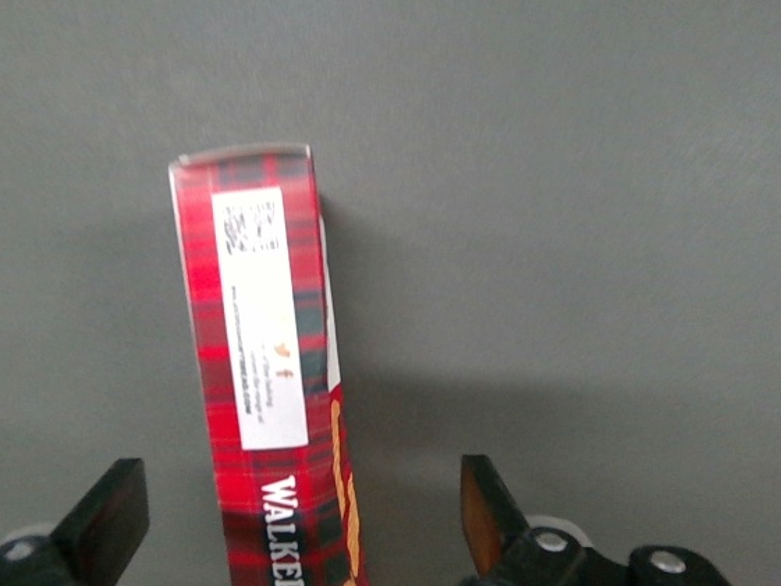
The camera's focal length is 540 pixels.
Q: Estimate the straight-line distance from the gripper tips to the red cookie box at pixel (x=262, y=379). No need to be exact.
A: 3 cm
